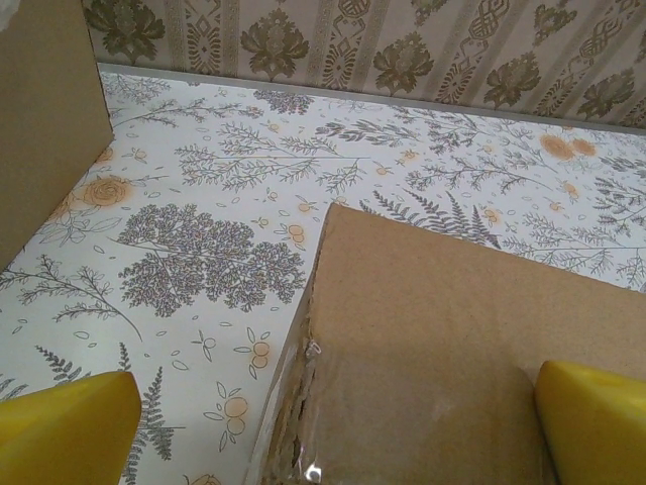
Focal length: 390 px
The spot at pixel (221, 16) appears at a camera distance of 0.374m.
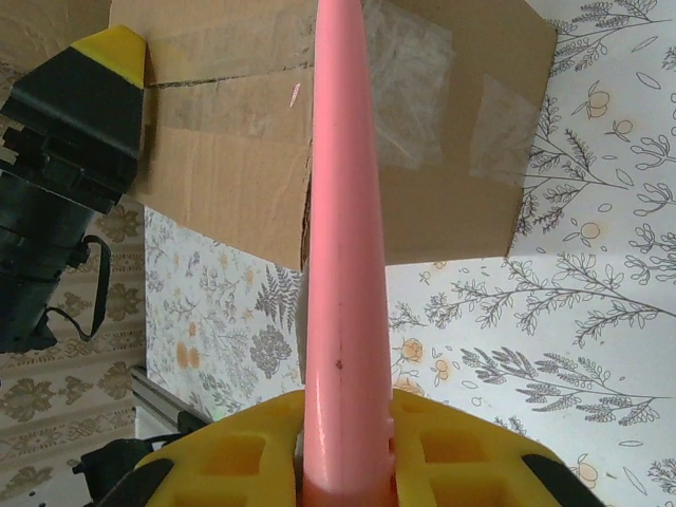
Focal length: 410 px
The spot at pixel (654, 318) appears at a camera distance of 0.203m.
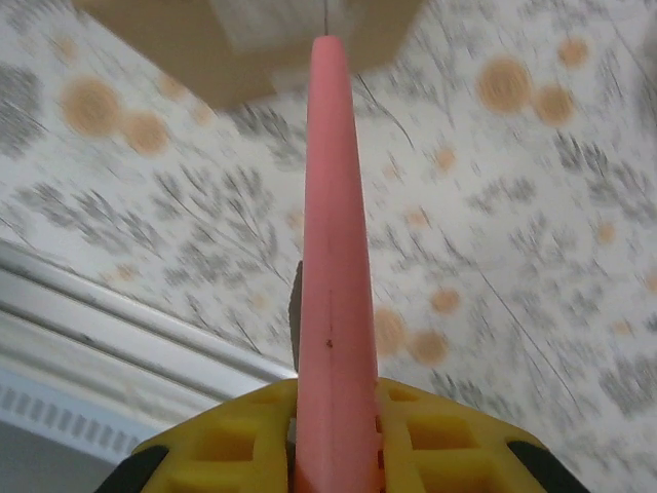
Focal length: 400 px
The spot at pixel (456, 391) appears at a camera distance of 0.317m.
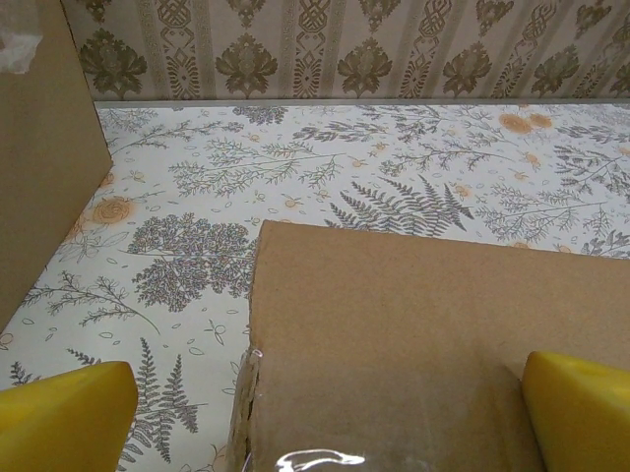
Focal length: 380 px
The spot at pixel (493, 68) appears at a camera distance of 0.504m.
